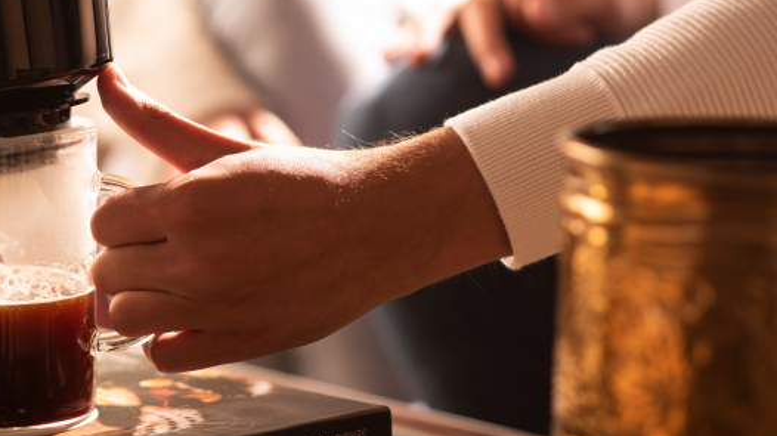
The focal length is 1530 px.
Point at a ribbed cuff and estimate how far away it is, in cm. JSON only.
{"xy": [532, 154], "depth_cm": 59.9}
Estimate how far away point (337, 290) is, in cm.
61.1
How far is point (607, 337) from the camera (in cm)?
40.2
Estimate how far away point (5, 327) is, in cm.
58.9
